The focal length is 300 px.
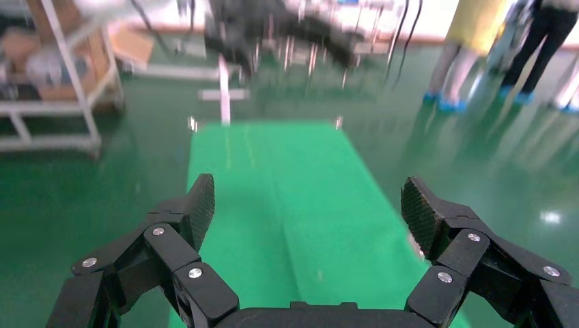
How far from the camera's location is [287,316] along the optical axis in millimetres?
67

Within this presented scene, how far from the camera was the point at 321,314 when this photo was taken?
6.8 cm

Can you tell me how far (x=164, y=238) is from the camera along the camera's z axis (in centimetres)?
9.7

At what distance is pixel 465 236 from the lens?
0.099m

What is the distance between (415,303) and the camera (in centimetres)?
7.3

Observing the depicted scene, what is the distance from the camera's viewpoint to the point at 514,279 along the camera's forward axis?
0.088m

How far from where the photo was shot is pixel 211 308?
71mm

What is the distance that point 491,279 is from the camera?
0.093 m
